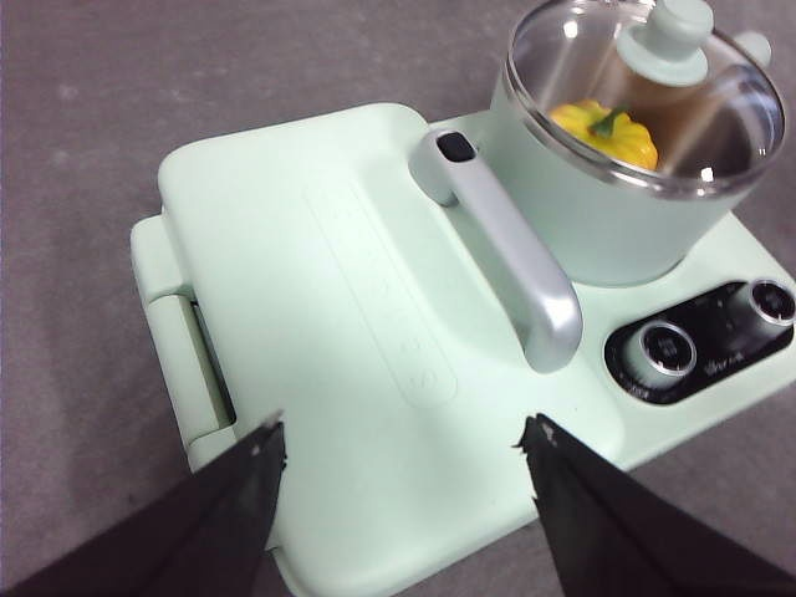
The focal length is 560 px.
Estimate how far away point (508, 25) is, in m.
0.574
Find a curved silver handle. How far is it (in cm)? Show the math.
Pixel: (509, 261)
Edge pixels: (430, 130), (571, 357)
Apparent span = sqrt((571 - 430)**2 + (357 - 130)**2) = 267 px
Real span ~ 13.7 cm
Distance = focal length * real span / apparent span = 560 * 13.7 / 267 = 28.7 cm
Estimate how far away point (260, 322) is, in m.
0.269
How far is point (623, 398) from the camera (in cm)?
30.9
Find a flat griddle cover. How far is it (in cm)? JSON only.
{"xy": [337, 312], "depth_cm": 27.6}
